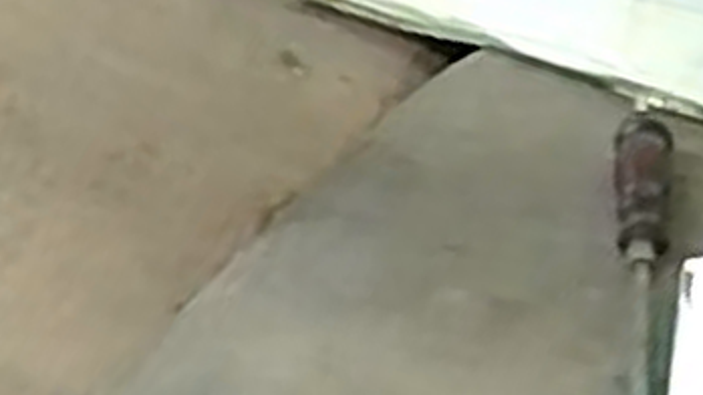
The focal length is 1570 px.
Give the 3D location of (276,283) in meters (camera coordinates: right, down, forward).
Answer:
(-0.030, 0.034, 0.636)

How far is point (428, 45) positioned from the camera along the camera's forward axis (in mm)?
869

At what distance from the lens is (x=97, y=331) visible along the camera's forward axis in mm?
649

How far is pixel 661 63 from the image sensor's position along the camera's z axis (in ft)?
2.457

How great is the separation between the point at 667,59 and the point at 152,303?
272 millimetres

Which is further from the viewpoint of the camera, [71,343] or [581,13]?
[581,13]

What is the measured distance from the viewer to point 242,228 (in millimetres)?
708

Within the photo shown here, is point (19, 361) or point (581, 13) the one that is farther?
point (581, 13)

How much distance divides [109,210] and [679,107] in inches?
10.80

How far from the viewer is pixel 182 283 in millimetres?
676

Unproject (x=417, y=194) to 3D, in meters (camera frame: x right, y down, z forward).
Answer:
(0.029, -0.001, 0.697)

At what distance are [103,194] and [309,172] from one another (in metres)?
0.099

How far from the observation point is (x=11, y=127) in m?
0.821

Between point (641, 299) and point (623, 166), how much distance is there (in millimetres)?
91

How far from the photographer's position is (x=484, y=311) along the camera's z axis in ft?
2.004

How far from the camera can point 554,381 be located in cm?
57.3

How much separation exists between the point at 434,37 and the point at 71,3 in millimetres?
242

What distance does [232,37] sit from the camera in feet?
3.031

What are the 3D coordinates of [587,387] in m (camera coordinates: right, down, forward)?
(0.086, 0.070, 0.572)

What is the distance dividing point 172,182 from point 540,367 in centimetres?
24.6
